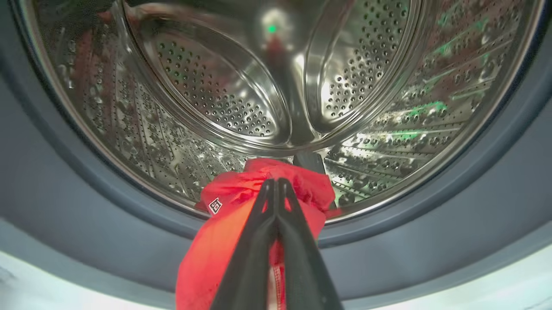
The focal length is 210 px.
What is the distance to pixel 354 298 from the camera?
0.535ft

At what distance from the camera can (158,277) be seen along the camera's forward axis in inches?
6.39

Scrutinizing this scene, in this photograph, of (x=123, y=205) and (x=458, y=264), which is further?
(x=123, y=205)

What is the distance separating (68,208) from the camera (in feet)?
0.444

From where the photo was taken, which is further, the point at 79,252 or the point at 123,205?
the point at 123,205

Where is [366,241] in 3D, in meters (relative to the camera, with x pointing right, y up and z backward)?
(0.081, -0.081, -0.186)

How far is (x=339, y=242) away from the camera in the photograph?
7.91 inches

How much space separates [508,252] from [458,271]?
0.102 ft

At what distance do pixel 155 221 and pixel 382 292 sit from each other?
201 mm

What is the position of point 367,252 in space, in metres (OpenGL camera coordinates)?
(0.078, -0.087, -0.179)

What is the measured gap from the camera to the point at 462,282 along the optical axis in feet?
0.424

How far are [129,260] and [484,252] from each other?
24.1 centimetres

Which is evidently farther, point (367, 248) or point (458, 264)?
point (367, 248)

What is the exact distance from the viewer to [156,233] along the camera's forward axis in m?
0.187

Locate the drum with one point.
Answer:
[224,103]

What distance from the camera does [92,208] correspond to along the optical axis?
0.154 metres

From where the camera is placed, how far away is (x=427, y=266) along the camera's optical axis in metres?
0.144

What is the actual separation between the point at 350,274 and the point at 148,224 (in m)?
0.183
